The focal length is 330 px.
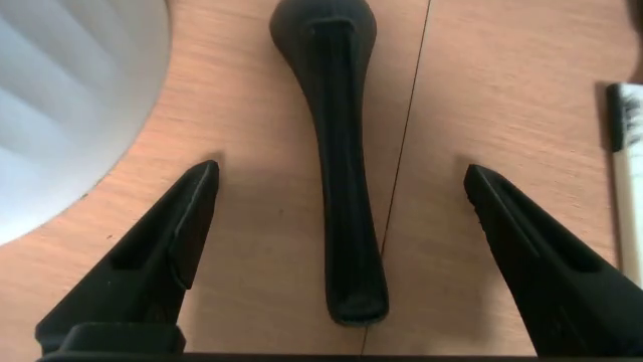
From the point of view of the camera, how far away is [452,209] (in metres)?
0.15

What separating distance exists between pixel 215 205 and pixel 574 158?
6.53 inches

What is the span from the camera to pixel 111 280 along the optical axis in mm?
78

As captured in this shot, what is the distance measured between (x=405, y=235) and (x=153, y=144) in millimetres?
128

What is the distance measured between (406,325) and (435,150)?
8.0cm

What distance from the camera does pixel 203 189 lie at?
0.12 metres

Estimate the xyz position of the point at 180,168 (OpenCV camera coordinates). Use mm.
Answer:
(-66, -6, 156)

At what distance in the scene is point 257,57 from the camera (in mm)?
162

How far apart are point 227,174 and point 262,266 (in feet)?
0.15

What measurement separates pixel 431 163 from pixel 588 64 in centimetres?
9.0

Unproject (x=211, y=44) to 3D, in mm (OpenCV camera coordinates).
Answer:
(-54, -68, 164)

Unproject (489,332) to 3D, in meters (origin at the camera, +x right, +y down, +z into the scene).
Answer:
(0.074, 0.066, 0.142)

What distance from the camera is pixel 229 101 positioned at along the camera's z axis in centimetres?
16.0

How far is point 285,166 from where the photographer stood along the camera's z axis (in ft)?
0.51

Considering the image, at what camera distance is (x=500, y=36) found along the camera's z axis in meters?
0.16

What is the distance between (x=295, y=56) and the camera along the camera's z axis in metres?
0.15

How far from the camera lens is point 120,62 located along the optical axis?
0.14 meters

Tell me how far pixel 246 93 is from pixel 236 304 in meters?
0.10
